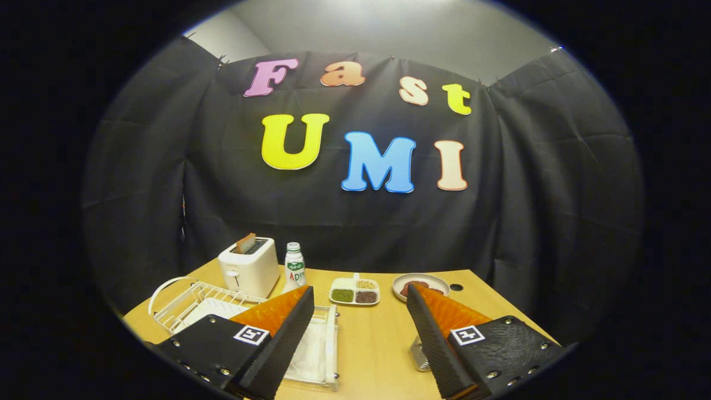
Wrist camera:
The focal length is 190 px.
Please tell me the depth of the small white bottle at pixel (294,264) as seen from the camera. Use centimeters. 45.7
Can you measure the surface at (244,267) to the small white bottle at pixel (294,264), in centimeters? 13.4
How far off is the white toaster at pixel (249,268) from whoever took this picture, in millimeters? 394
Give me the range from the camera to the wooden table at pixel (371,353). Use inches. 10.8
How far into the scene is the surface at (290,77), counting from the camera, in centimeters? 81.9
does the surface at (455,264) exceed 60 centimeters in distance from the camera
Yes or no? Yes.
